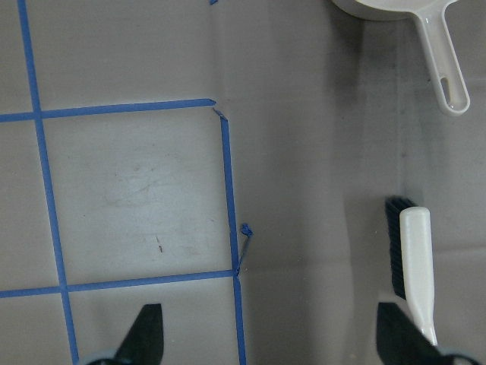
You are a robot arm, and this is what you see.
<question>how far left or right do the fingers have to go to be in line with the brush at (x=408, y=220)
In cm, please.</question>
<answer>19.2cm right.</answer>
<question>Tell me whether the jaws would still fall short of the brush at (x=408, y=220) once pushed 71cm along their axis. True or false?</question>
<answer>False.</answer>
